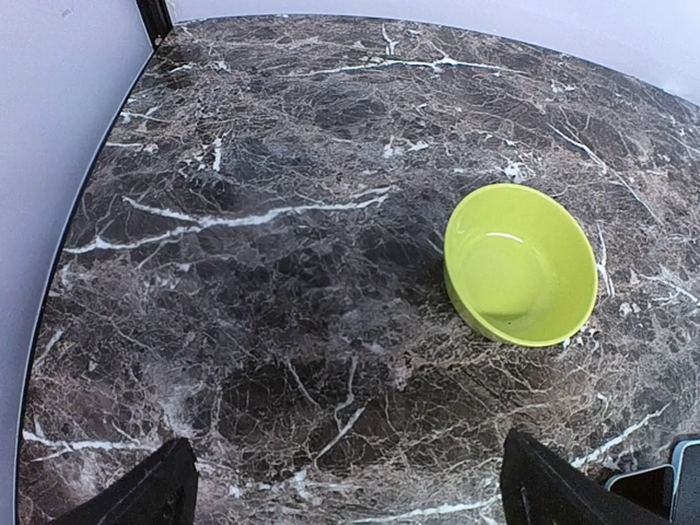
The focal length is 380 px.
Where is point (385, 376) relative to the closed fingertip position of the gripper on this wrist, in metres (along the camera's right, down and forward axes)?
(0.027, 0.019, 0.144)

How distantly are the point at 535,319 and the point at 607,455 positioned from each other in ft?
0.425

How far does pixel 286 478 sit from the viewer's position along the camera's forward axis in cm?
20.7

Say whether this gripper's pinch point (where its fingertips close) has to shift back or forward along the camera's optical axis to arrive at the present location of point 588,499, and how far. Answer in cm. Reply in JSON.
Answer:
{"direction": "back", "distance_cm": 4.0}

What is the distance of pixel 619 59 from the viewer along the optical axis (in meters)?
0.418

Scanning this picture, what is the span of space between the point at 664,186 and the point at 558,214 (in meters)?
0.245

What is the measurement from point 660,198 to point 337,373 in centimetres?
39.5

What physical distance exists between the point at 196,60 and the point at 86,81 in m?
0.132

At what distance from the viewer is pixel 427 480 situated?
0.208m

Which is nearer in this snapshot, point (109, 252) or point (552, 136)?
point (109, 252)

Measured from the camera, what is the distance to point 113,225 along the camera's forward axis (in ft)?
0.909

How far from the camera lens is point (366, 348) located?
0.244m

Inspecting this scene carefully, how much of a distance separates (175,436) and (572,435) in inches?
10.95

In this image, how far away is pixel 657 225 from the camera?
0.967ft

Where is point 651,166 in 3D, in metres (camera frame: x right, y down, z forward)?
(0.369, -0.115, 0.329)

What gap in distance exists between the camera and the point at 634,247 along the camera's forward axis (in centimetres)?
28.3

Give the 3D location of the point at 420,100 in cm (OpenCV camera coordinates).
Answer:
(7.9, -16.2, 34.2)

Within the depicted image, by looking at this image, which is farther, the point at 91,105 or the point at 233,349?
the point at 91,105

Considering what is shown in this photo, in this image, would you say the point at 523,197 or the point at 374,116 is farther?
the point at 374,116

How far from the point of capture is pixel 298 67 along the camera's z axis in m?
0.359

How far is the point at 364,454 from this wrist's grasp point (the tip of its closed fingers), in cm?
14.0

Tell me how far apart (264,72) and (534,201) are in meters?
0.292

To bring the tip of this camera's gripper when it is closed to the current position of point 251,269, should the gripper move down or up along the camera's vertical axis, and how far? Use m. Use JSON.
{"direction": "up", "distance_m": 0.050}

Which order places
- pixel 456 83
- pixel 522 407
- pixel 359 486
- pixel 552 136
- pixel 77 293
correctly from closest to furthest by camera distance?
pixel 359 486 < pixel 522 407 < pixel 77 293 < pixel 552 136 < pixel 456 83

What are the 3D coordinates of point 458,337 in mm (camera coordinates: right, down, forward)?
(81, 51, 248)

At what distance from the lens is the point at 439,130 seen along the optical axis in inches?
12.81

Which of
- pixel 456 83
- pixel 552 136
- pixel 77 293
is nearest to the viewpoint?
pixel 77 293
